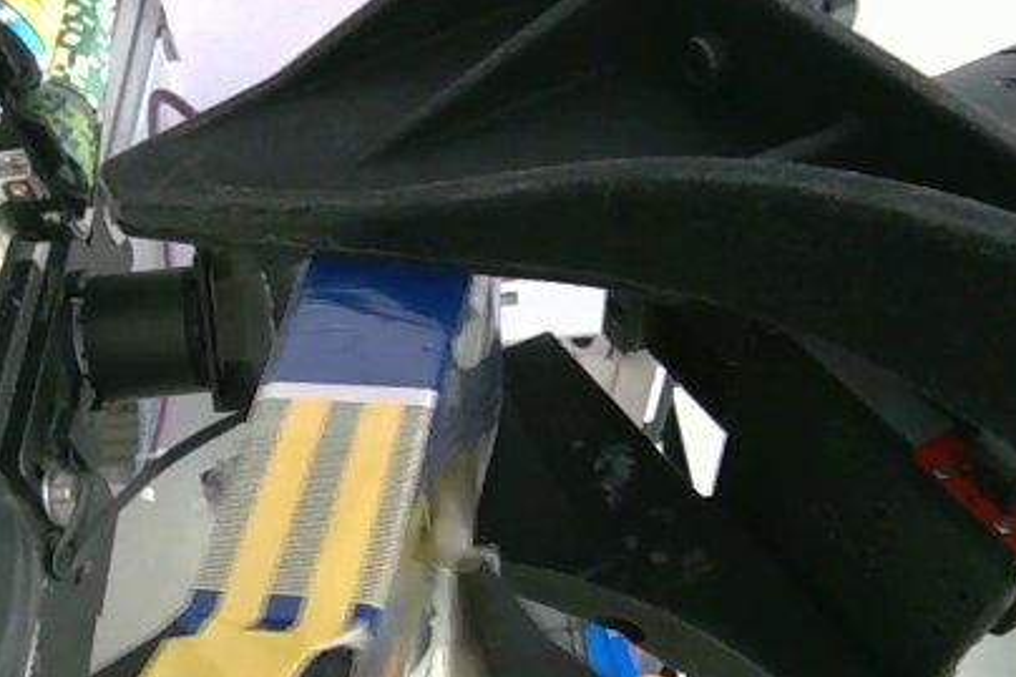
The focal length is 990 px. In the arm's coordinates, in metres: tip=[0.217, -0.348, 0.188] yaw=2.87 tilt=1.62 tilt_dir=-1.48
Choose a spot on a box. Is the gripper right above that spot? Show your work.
Box: pixel (328, 517)
Spot straight below the gripper: (363, 575)
Offset right in the picture ≈ -0.032 m
Offset up in the picture ≈ -0.034 m (measured in the arm's xy plane; from this camera angle, the point appears above the landing spot)
Picture right, in the arm's axes = (cos(yaw), sin(yaw)) = (cos(2.87), sin(2.87)) = (-0.963, 0.268)
Picture up, in the arm's axes = (-sin(yaw), cos(yaw)) = (-0.268, -0.963)
Move = offset right × picture right + offset up × picture up = -0.032 × (-0.963, 0.268) + (-0.034) × (-0.268, -0.963) = (0.040, 0.024) m
Target = tip + move = (0.217, -0.348) + (0.040, 0.024) = (0.257, -0.324) m
Distance to move = √(0.040² + 0.024²) = 0.047 m
Lined up (within 0.02 m)? 0.047 ≥ 0.02, so no
